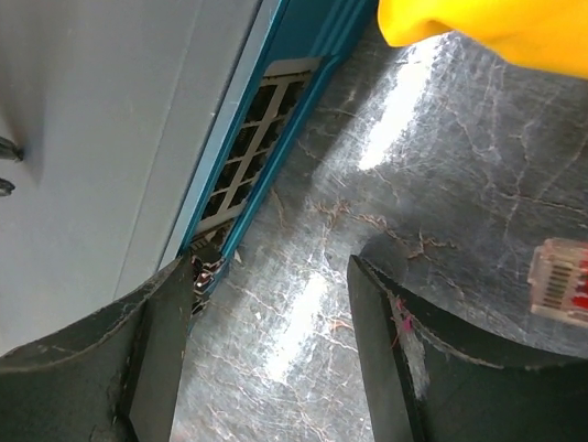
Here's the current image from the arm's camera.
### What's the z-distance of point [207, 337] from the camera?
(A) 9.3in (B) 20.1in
(A)

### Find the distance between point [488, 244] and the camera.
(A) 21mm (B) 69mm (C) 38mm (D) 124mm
(D)

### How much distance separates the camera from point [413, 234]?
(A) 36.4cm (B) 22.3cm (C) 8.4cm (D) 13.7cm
(D)

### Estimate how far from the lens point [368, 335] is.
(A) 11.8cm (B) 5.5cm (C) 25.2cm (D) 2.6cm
(A)

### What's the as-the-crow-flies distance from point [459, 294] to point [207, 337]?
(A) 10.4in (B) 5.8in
(B)

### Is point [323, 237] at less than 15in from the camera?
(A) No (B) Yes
(B)

